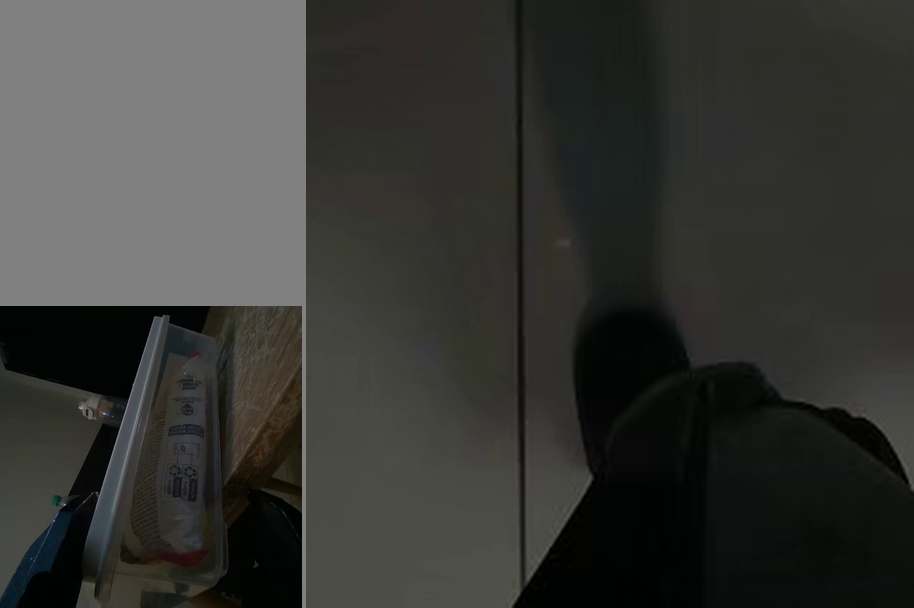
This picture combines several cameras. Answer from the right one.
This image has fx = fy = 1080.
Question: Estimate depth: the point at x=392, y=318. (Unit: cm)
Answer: 59.9 centimeters.

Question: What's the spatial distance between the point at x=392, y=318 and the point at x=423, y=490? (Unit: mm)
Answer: 97 millimeters.

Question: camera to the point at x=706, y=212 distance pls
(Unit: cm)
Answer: 60.6 centimeters.

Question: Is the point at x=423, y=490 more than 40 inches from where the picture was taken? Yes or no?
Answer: No.

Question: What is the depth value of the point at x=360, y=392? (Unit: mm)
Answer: 603 millimeters.

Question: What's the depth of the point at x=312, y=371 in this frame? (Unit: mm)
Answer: 600 millimeters.

